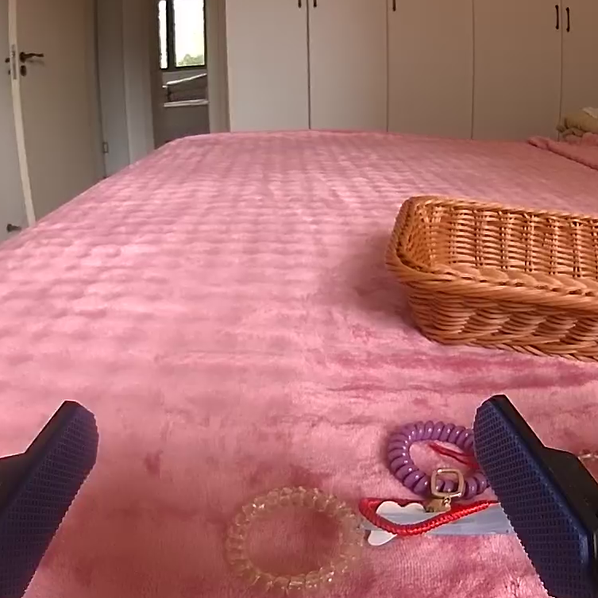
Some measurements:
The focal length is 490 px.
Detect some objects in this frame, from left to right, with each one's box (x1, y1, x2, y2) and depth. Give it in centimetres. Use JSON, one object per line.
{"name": "clear beaded bracelet", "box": [226, 487, 363, 592], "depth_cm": 18.0}
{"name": "purple coil hair tie", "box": [387, 421, 489, 500], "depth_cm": 20.9}

